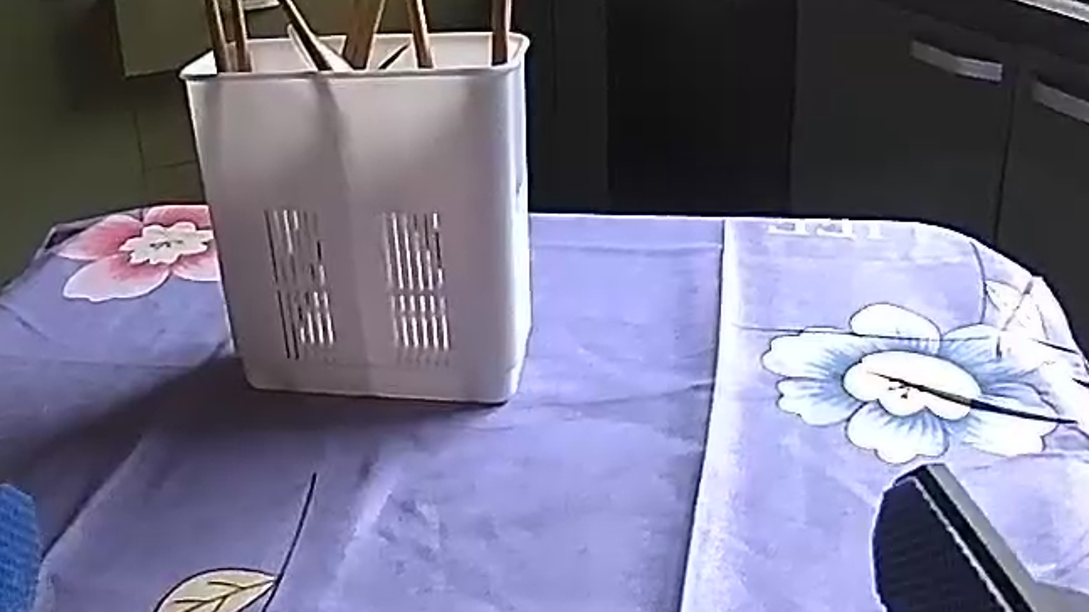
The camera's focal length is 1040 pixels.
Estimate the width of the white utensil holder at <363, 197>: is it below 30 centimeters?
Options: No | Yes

Yes

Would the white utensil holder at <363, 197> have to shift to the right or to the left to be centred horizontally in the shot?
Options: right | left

right

